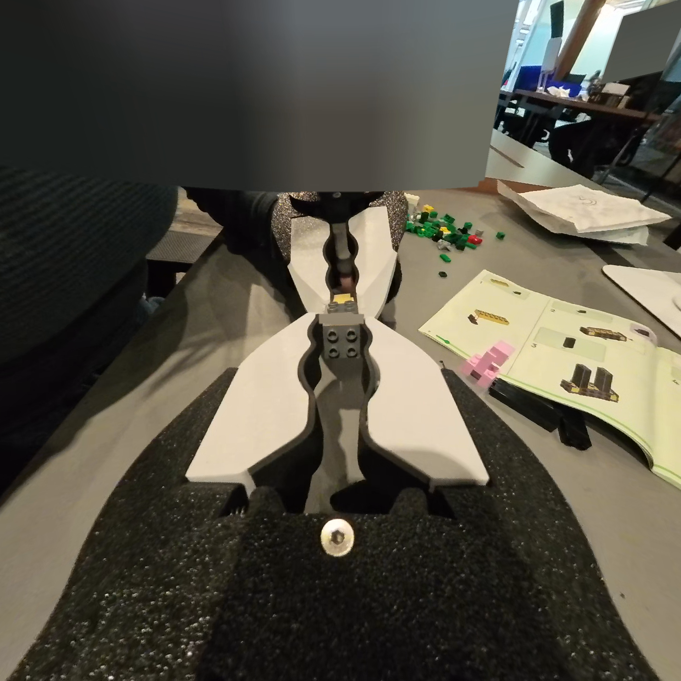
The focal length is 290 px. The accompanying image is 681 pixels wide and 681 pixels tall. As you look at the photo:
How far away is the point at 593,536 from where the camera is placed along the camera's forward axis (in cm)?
16.6

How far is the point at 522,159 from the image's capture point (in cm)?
81.6

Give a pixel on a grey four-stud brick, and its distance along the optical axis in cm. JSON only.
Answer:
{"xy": [342, 341], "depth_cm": 12.7}

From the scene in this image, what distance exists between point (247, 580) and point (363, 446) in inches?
1.44

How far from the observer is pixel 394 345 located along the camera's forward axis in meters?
0.105

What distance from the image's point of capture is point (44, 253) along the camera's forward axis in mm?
151

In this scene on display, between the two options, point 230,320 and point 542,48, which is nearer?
point 230,320

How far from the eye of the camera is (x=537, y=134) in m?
3.336

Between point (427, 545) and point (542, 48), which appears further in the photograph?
point (542, 48)

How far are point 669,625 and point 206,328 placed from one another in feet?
1.095

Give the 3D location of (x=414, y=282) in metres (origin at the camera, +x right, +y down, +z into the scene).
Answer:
(0.087, -0.068, 0.337)

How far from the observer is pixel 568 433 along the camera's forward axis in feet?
0.672

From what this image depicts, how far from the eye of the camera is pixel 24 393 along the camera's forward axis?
0.188 meters

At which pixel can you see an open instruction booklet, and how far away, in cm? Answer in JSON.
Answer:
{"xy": [575, 353], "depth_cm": 26.3}

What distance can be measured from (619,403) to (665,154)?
5.913 m

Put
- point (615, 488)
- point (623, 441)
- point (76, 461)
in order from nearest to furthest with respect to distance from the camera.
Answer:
point (76, 461), point (615, 488), point (623, 441)

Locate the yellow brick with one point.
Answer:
(342, 298)

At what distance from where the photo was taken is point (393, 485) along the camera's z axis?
0.230 feet

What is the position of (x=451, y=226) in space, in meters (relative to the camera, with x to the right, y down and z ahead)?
(0.171, -0.176, 0.441)

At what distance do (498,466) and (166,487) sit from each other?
0.073 meters
